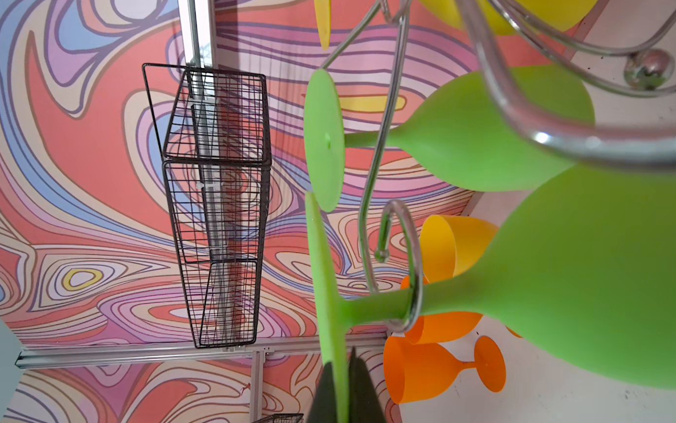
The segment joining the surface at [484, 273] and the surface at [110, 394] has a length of 104.6 centimetres.
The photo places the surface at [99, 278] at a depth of 70.7 centimetres.
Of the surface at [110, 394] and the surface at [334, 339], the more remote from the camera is the surface at [110, 394].
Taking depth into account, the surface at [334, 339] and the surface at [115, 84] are 47.7 centimetres apart.
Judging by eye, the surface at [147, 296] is 77.0 centimetres from the camera.
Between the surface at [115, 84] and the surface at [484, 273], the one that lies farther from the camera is the surface at [115, 84].
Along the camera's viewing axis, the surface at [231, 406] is 88.1 centimetres out.
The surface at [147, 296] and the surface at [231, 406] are 34.8 centimetres apart.
